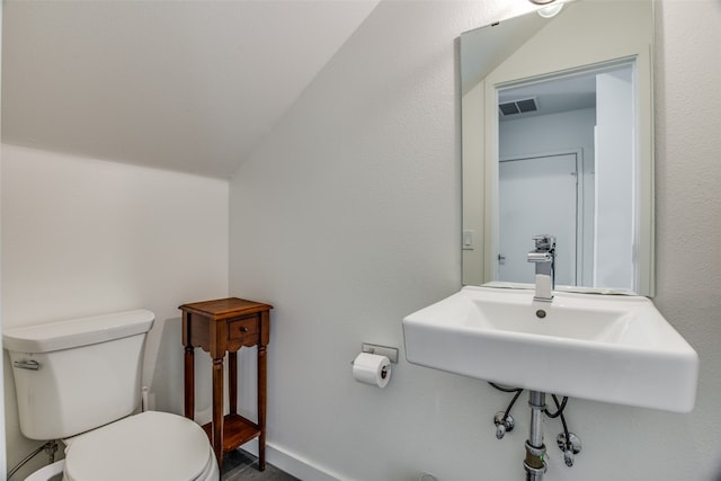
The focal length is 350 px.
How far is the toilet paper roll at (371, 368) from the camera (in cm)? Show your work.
Opposite edges: (352, 370), (391, 370)
Physical size ≈ 14.5 cm
Size in the image = 391 − 352 = 39 px
Distance from the camera = focal length × physical size / size in the image = 350 × 14.5 / 39 = 130.1 cm
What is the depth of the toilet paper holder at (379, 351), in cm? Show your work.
Opposite edges: (361, 347), (399, 356)
Physical size ≈ 15.3 cm
Size in the image = √((399 − 361)² + (356 − 347)²) = 39 px
Distance from the camera = focal length × physical size / size in the image = 350 × 15.3 / 39 = 137.3 cm
